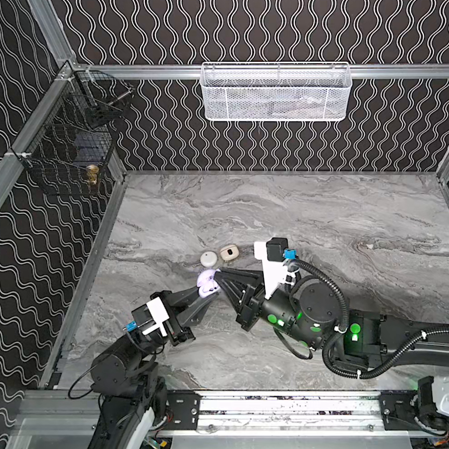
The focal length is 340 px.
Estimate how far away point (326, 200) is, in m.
1.155
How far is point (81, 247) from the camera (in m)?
1.034
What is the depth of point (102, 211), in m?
1.158
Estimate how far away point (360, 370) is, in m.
0.490
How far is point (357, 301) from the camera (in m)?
0.929
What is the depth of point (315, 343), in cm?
50.7
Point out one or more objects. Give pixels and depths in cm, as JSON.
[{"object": "brass object in basket", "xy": [92, 169], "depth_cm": 83.4}]
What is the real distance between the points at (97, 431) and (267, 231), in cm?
66.2
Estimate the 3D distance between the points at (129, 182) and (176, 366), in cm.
66.5
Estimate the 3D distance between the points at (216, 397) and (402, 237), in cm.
69.8
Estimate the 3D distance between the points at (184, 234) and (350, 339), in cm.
69.1
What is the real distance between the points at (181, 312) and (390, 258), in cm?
67.3
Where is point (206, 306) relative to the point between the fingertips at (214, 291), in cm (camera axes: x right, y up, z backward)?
-1.6, -2.9, -0.6
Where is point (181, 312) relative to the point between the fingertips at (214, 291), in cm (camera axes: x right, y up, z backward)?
-5.3, -3.0, 2.8
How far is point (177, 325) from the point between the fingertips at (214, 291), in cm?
8.4
